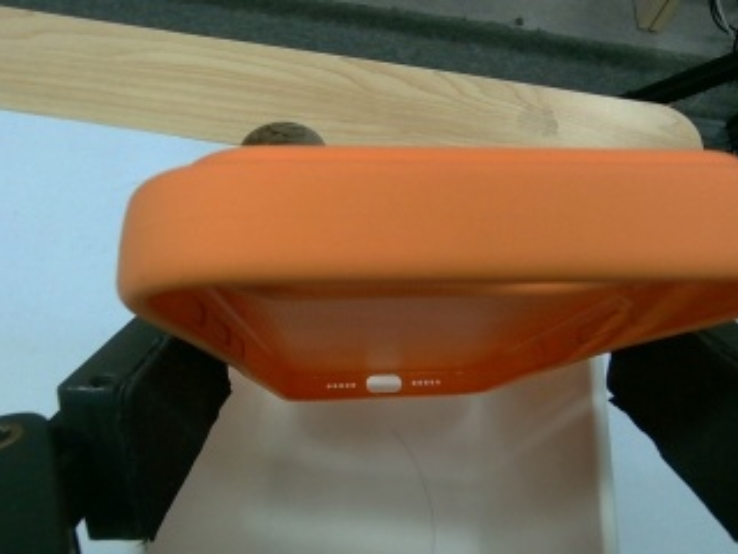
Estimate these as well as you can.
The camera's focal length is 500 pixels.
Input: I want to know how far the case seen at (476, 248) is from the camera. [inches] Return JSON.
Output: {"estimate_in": 1.8}
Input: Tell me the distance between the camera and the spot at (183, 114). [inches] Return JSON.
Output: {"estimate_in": 11.3}
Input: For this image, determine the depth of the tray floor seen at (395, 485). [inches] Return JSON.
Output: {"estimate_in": 7.4}
